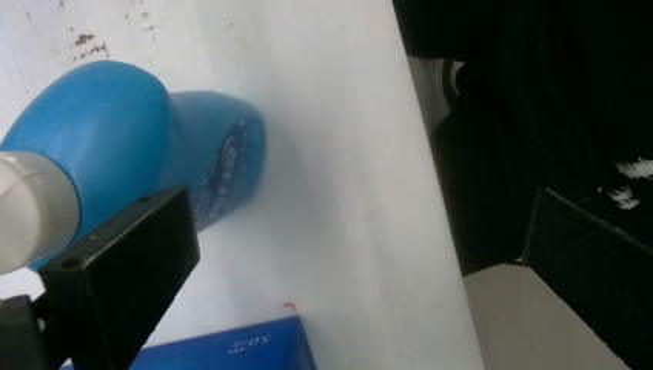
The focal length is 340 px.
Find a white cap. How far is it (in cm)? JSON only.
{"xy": [39, 204], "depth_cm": 8.7}
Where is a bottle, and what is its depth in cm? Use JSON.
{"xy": [110, 141], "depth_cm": 10.7}
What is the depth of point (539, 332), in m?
0.88
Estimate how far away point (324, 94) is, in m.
0.26
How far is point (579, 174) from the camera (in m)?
0.28
